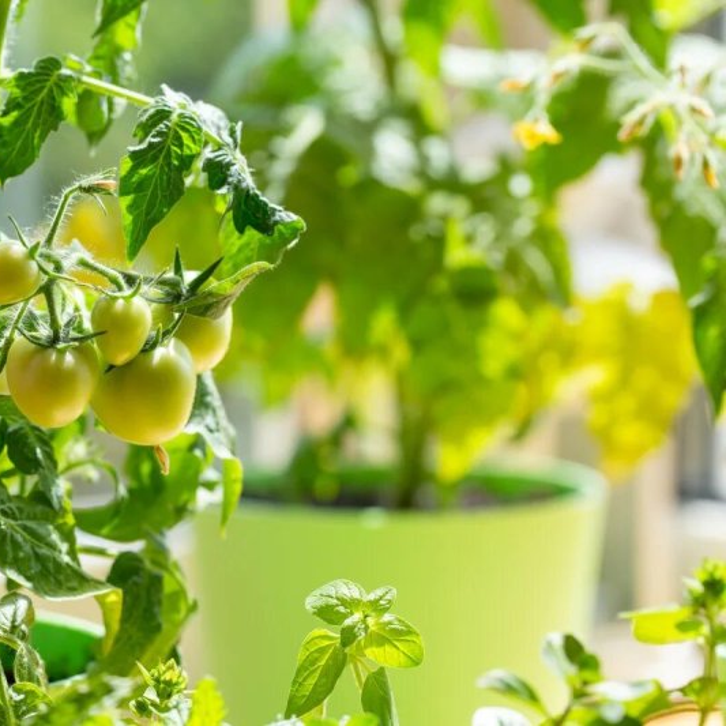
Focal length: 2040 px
**Question:** Before I go further, how long is the green leaf located at (157, 165)?
**Answer:** about 44 mm

**Question:** how long is the green plant pot located at (429, 572)
**Answer:** about 184 mm

**Question:** Planning a pinch grasp: is the yellow-green tomato located at (147, 395) narrower than the 40 mm finger gap? Write 1 for yes and 0 for no.
**Answer:** 1

